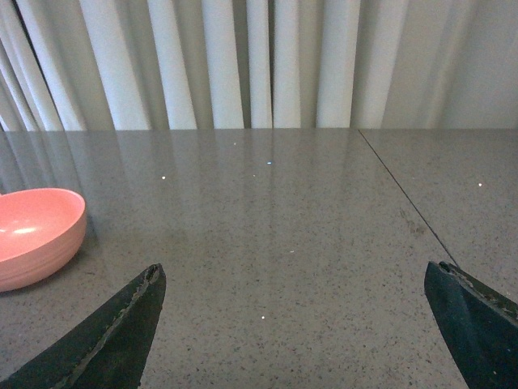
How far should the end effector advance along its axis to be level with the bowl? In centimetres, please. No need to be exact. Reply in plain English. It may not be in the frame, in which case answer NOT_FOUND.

Something like 23 cm.

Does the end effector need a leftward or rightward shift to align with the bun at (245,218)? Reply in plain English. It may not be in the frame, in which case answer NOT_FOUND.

NOT_FOUND

